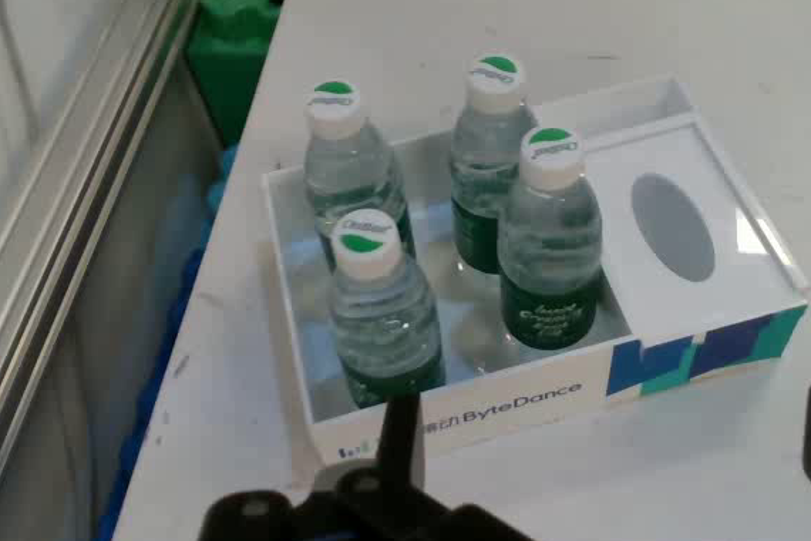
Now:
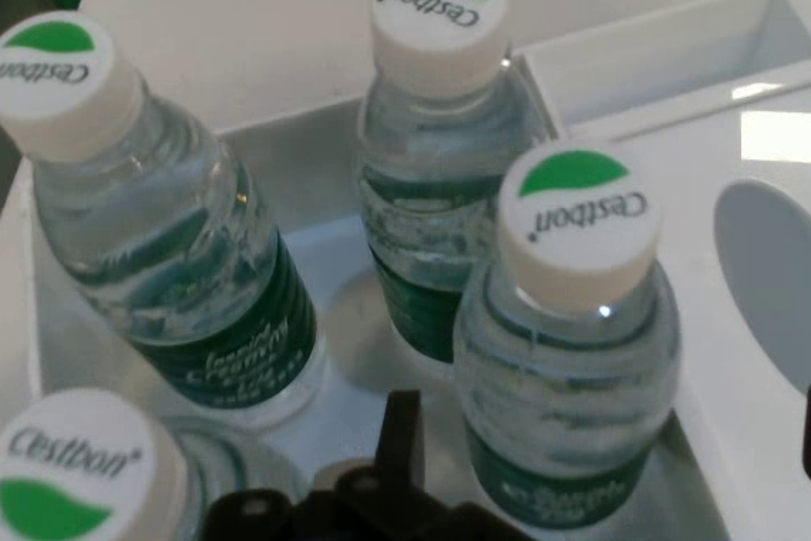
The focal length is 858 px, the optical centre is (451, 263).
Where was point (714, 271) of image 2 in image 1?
[631, 216]
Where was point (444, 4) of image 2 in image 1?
[498, 75]
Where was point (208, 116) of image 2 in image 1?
hidden
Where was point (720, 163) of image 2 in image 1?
[637, 164]
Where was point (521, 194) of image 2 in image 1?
[529, 143]
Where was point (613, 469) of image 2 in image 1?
[572, 292]
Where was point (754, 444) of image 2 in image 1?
[646, 293]
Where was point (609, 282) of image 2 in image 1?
[564, 175]
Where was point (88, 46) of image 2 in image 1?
[350, 91]
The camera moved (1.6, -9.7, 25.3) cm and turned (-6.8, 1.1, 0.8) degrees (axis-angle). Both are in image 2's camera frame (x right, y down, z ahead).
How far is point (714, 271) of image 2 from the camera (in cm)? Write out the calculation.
Same point in image 1: (631, 216)
Lens distortion: small
With the camera's turn undone = (631, 216) rotated by (6.8, -1.1, -0.8) degrees = (615, 111)
Disparity in y = 111 - 271 = -160 px
Pixels from centre = 111 - 263 = -152 px
Depth = (focal length × move down - pixels from centre × move ahead) / disparity = (858 × (-9.7) - (-152) × 25.3) / (-160) = (-8322.6 - (-3845.6)) / (-160) = -4477 / (-160) = 28.0 cm
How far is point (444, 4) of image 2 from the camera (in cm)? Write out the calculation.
Same point in image 1: (498, 75)
Lens distortion: small
With the camera's turn undone = (498, 75) rotated by (6.8, -1.1, -0.8) degrees = (479, -35)
Disparity in y = -35 - 4 = -39 px
Pixels from centre = -35 - 263 = -298 px
Depth = (focal length × move down - pixels from centre × move ahead) / disparity = (858 × (-9.7) - (-298) × 25.3) / (-39) = (-8322.6 - (-7539.4)) / (-39) = -783.2 / (-39) = 20.1 cm
